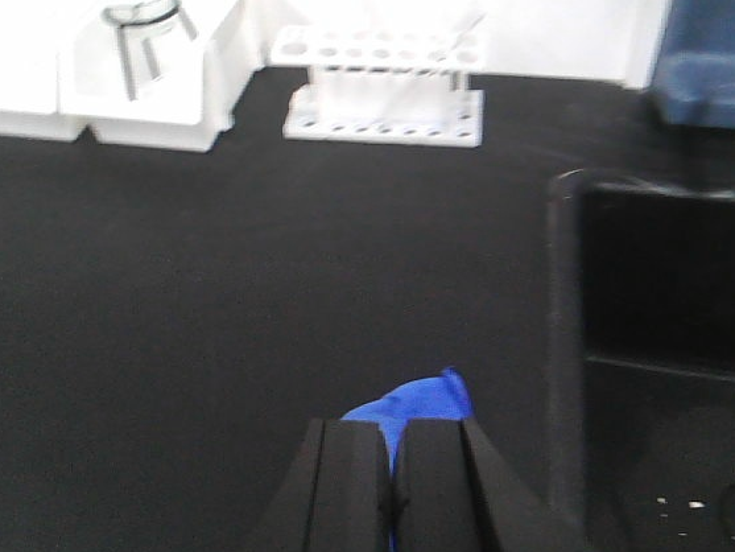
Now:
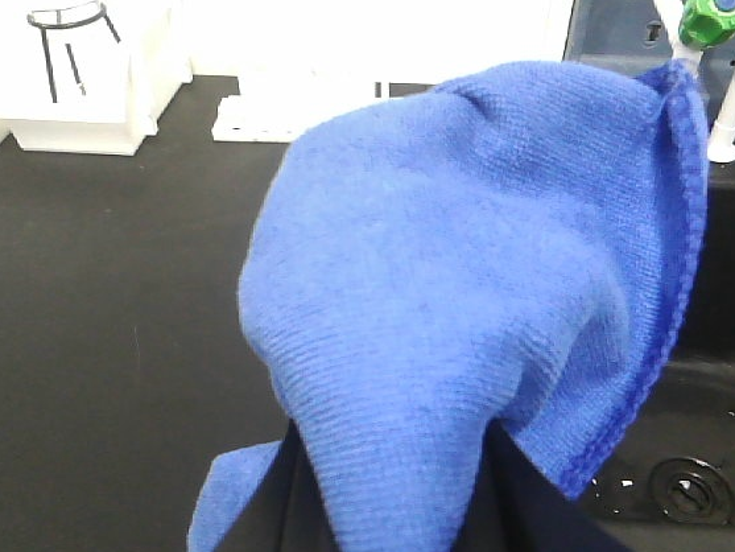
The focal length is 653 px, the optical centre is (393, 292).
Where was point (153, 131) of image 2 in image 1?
[228, 125]
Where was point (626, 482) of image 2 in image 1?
[695, 504]
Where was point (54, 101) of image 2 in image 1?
[132, 98]
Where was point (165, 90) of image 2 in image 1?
[239, 80]
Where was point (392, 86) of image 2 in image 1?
[472, 78]
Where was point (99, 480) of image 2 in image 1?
[177, 509]
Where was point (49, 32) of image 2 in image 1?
[126, 29]
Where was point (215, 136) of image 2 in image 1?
[287, 133]
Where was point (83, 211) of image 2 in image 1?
[160, 215]
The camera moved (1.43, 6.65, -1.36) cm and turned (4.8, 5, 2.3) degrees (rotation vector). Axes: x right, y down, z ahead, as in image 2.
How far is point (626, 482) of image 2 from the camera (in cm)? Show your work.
Match in image 1: (695, 504)
Lens distortion: small
Without the rotation = (695, 504) rotated by (-4.8, -5, -2.3) degrees = (645, 546)
Parallax in y = 546 - 482 = 64 px
Pixels from centre = 546 - 292 = 254 px
Depth = (focal length * move down - pixels from centre * move ahead) / parallax = (653 * 6.65 - 254 * (-1.36)) / 64 = (4342.45 - (-345.44)) / 64 = 4687.89 / 64 = 73.2 cm
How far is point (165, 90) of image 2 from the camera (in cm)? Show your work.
Match in image 1: (239, 80)
Lens distortion: small
Without the rotation = (239, 80) rotated by (-4.8, -5, -2.3) degrees = (174, 142)
Parallax in y = 142 - 90 = 52 px
Pixels from centre = 142 - 292 = -150 px
Depth = (focal length * move down - pixels from centre * move ahead) / parallax = (653 * 6.65 - (-150) * (-1.36)) / 52 = (4342.45 - 204) / 52 = 4138.45 / 52 = 79.6 cm
